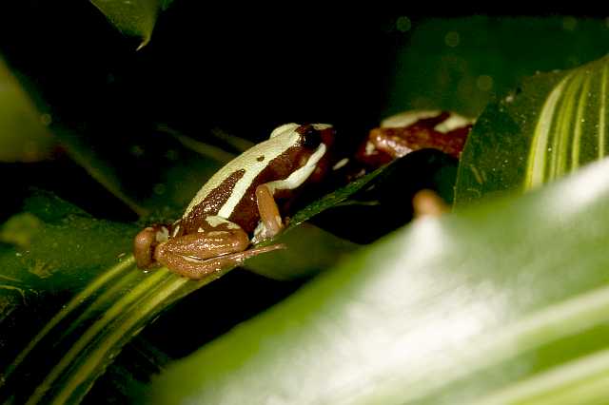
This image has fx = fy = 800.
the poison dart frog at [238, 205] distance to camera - 0.076 metres
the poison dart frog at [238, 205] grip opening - 0.009 metres
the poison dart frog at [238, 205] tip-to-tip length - 0.022 metres
